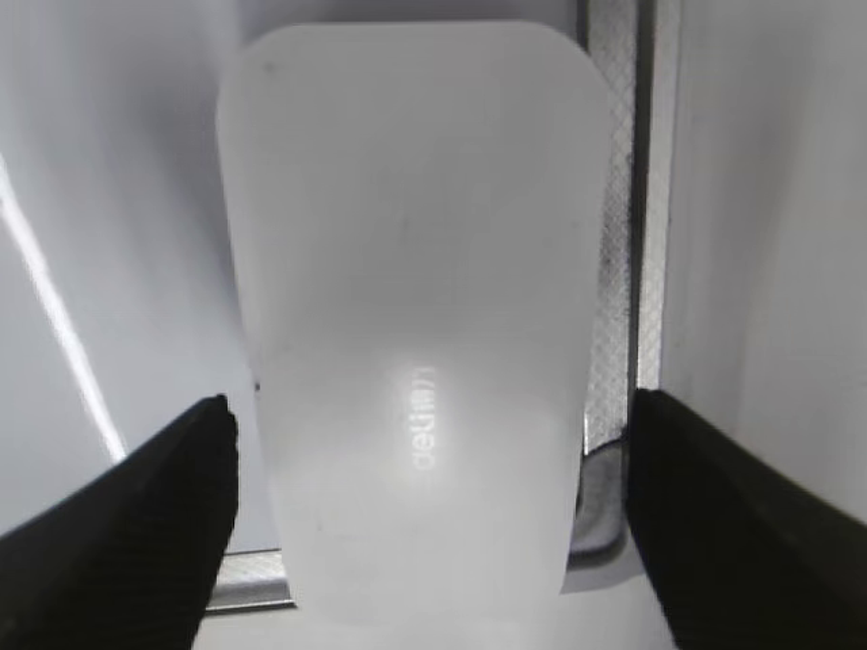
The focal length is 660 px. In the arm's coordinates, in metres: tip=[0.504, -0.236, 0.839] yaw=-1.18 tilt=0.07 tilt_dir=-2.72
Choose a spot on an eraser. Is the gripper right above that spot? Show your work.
Eraser: pixel (421, 327)
Spot straight below the gripper: (429, 426)
Offset right in the image ≈ -0.001 m
Offset up in the image ≈ 0.021 m
Image right, in the arm's axes = (cos(yaw), sin(yaw)) = (cos(-1.18), sin(-1.18)) = (0.381, -0.925)
Image up, in the arm's axes = (-sin(yaw), cos(yaw)) = (0.925, 0.381)
Move = offset right * image right + offset up * image up = -0.001 * (0.381, -0.925) + 0.021 * (0.925, 0.381) = (0.019, 0.009) m
Goal = tip + move = (0.504, -0.236) + (0.019, 0.009) = (0.523, -0.227) m
Distance to move = sqrt(0.019^2 + 0.009^2) = 0.021 m
Lined up (within 0.02 m)? 0.021 >= 0.02, so no
